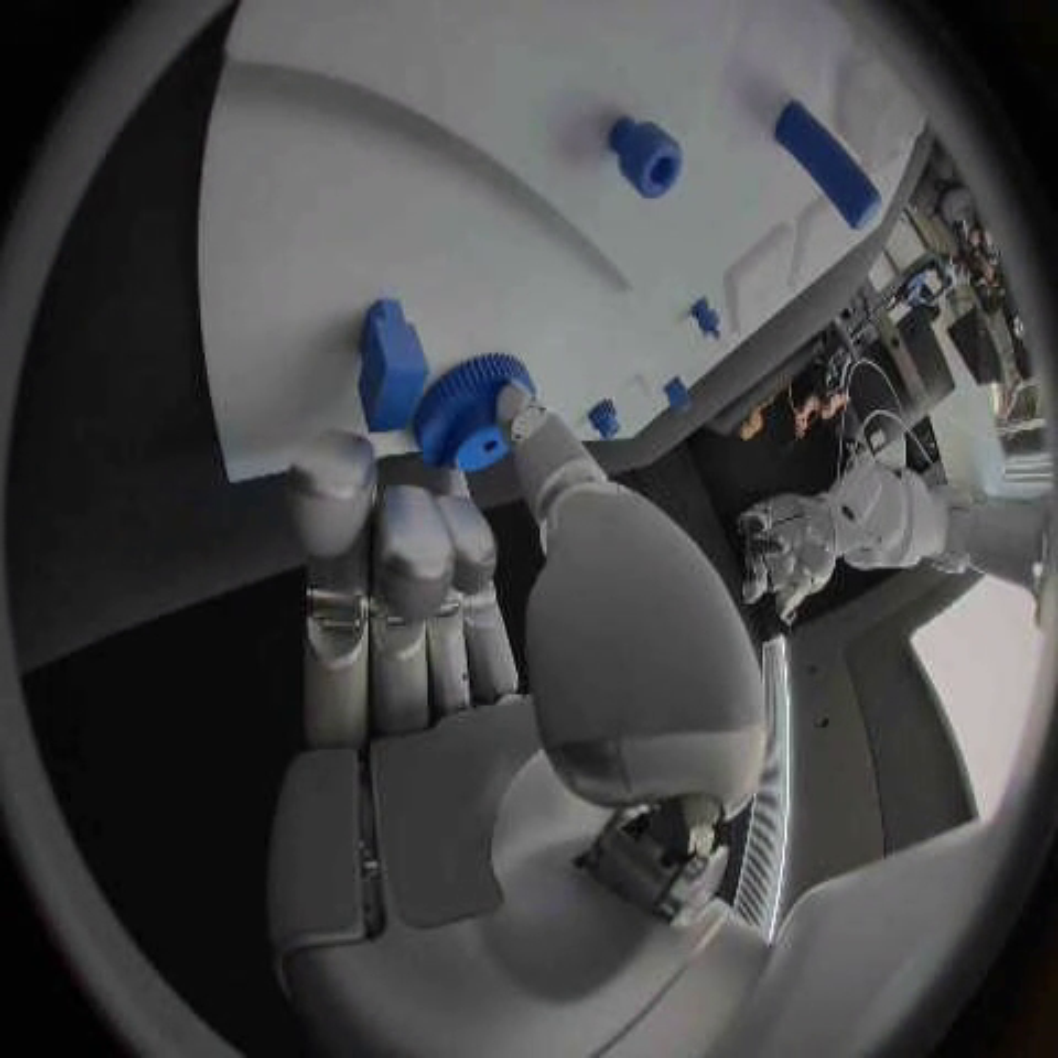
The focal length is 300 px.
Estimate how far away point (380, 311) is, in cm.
7.0
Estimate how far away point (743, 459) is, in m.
2.173
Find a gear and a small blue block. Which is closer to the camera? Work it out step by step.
Gear: at (468, 411), depth ≈ 12.6 cm
Small blue block: at (395, 362), depth ≈ 6.5 cm
Compare the depths: 6.5 < 12.6
Closer to the camera: small blue block
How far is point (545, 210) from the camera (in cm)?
6.9
